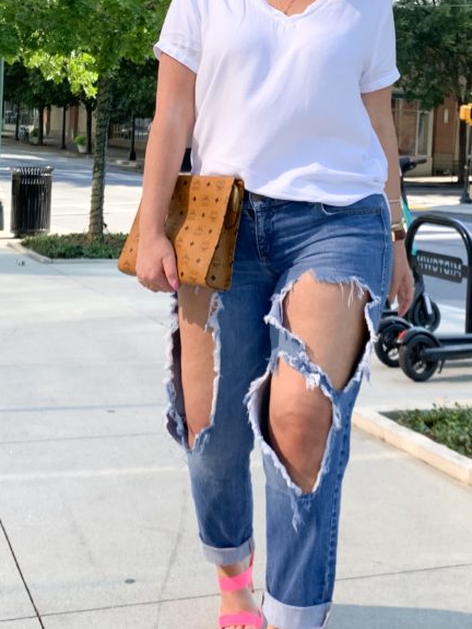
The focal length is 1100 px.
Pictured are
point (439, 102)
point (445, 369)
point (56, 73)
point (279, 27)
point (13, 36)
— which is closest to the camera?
point (279, 27)

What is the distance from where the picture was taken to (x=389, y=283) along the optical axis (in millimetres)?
2798

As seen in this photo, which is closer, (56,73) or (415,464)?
(415,464)

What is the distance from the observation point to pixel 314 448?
8.58 ft

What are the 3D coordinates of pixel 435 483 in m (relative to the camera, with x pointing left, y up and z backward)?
(-0.83, -0.70, -4.61)

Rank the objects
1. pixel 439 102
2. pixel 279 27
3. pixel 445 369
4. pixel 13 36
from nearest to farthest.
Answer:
pixel 279 27
pixel 445 369
pixel 13 36
pixel 439 102

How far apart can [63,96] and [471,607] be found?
5084 centimetres

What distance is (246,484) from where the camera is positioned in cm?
302

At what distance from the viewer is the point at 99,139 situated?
13965 mm

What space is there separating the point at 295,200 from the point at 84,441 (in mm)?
2740

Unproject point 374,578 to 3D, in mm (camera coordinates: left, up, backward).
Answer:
(-438, -830, -3548)

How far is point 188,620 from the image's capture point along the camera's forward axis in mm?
3217

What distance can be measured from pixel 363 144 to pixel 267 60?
1.04 feet

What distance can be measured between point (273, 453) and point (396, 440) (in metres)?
2.60

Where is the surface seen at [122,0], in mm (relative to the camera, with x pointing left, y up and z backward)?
(1238, 3422, -11839)

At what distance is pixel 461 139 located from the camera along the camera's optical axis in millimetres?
41156

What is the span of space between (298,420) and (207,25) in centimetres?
99

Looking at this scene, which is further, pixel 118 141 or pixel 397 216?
pixel 118 141

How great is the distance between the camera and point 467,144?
128 feet

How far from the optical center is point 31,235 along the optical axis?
50.7ft

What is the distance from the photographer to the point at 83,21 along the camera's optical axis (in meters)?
12.1

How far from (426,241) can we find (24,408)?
12.9 metres

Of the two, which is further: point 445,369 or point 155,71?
point 155,71
